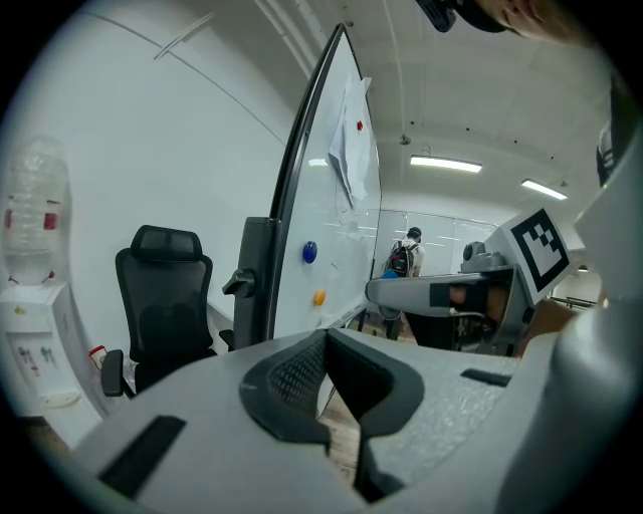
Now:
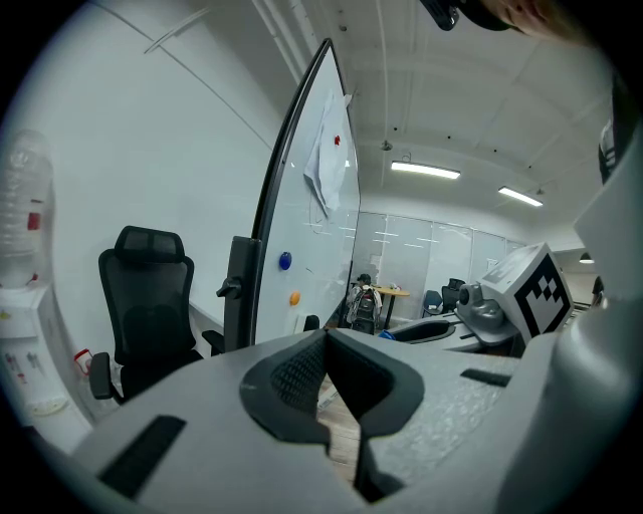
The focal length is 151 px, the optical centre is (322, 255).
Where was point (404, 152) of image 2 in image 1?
[423, 146]
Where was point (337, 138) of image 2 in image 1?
[359, 123]
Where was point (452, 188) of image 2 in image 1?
[474, 182]
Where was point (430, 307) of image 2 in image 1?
hidden
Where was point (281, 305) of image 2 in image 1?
[304, 305]
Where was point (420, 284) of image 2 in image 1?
hidden
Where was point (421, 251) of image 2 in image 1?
[443, 250]
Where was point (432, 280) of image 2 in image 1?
hidden
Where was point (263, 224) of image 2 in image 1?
[284, 203]
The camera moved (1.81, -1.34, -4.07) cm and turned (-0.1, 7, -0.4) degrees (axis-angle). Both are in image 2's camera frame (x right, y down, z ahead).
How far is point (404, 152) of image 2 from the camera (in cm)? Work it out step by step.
Match in image 1: (423, 146)
Lens distortion: too large to triangulate
Depth: about 266.1 cm
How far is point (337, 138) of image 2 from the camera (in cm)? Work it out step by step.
Match in image 1: (359, 123)
Lens distortion: too large to triangulate
Depth: about 37.2 cm
